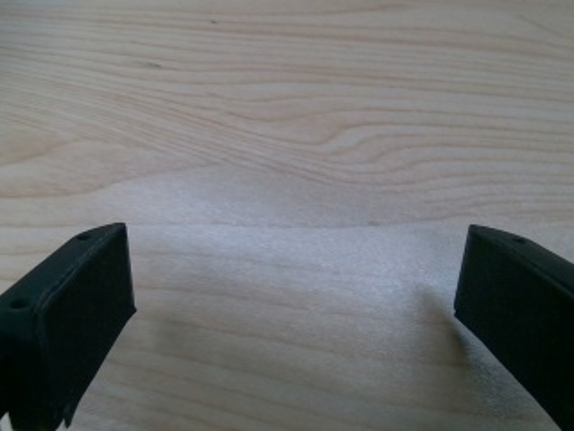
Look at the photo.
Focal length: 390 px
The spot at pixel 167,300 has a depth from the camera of 0.112 meters.
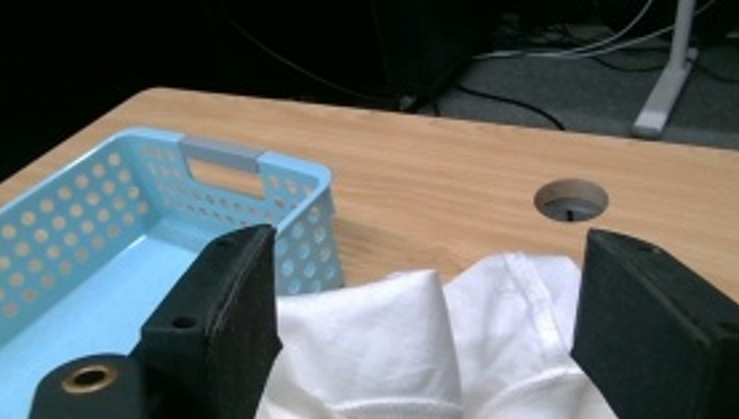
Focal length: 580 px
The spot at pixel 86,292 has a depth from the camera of 0.428 meters.
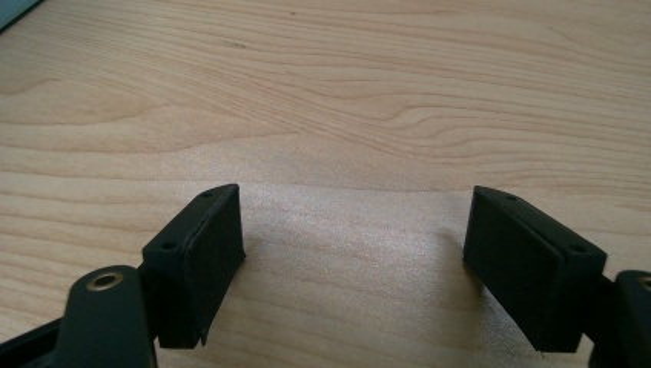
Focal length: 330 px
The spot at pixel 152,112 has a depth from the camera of 0.135 meters.
